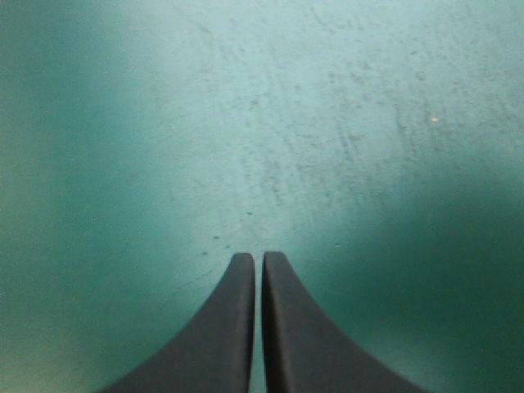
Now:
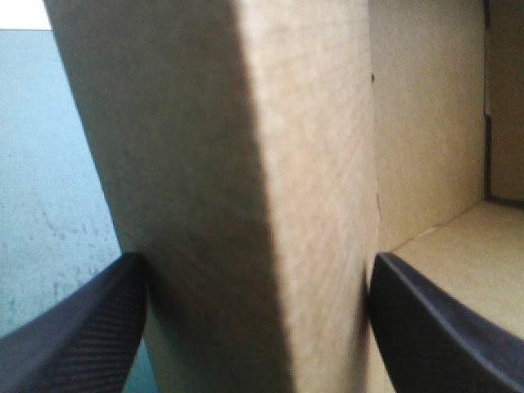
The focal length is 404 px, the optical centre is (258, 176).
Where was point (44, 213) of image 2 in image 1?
[318, 18]
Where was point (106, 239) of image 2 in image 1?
[378, 45]
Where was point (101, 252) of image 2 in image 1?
[377, 57]
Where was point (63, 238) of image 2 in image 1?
[338, 42]
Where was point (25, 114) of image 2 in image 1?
out of view
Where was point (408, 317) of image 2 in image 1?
on the gripper
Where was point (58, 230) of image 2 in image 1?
[333, 35]
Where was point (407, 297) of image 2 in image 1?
on the gripper
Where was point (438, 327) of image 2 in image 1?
on the gripper
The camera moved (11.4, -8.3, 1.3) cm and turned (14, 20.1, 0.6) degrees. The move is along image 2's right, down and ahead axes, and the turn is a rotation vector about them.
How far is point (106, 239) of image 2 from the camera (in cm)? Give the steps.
Match in image 1: (378, 45)
Lens distortion: small
Corrected for the turn = (378, 45) rotated by (-14, -20.1, -0.6) degrees = (229, 151)
Disparity in x = 229 - 106 = 123 px
Pixels from centre = 229 - 258 = -29 px
Depth = (focal length * move right - pixels from centre * move ahead) / disparity = (404 * 11.4 - (-29) * 1.3) / 123 = (4605.6 - (-37.7)) / 123 = 4643.3 / 123 = 37.8 cm
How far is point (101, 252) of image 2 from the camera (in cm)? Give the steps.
Match in image 1: (377, 57)
Lens distortion: small
Corrected for the turn = (377, 57) rotated by (-14, -20.1, -0.6) degrees = (229, 162)
Disparity in x = 229 - 101 = 128 px
Pixels from centre = 229 - 258 = -29 px
Depth = (focal length * move right - pixels from centre * move ahead) / disparity = (404 * 11.4 - (-29) * 1.3) / 128 = (4605.6 - (-37.7)) / 128 = 4643.3 / 128 = 36.3 cm
